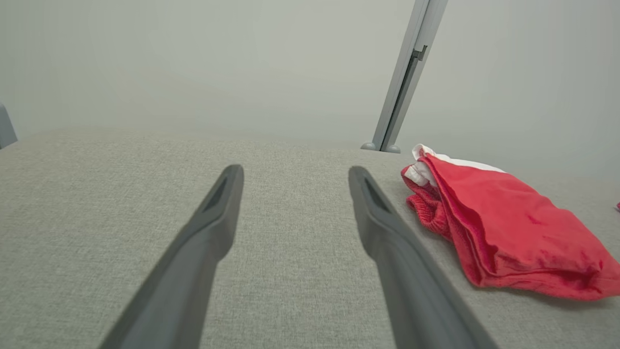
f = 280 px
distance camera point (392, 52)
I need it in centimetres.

About 61.8 cm.

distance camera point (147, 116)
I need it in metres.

About 0.679 m.

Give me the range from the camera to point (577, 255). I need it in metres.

About 0.224 m.

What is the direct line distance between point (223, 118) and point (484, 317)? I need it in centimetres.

About 64.2 cm.

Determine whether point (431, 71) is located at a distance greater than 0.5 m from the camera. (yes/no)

Yes.

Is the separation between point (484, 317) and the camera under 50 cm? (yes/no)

Yes.

